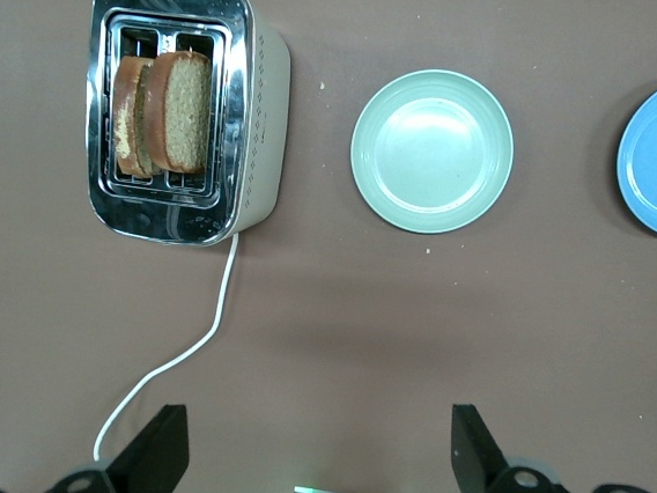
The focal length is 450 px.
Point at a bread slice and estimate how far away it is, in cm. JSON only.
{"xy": [177, 89], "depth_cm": 38.2}
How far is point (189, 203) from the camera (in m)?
0.43
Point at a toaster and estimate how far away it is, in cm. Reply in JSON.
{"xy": [152, 10], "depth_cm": 39.5}
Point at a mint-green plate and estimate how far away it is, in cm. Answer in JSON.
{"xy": [432, 144], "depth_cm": 56.7}
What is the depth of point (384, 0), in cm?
54.5
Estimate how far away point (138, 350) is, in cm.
65.9
